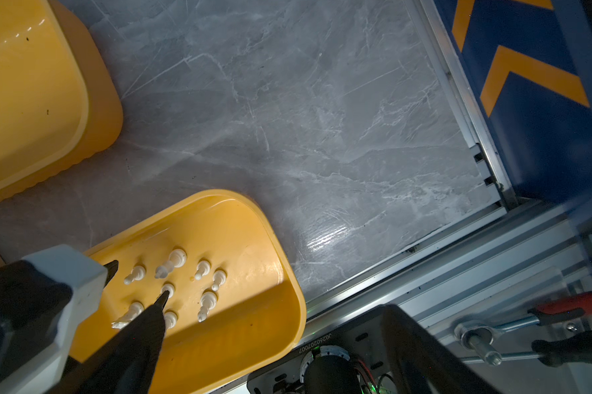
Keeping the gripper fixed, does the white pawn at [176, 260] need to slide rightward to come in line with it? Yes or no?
Yes.
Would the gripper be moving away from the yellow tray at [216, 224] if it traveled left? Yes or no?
No.
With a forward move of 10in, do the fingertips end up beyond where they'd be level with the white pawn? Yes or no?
Yes.
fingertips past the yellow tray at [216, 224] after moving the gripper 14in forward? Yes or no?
Yes.
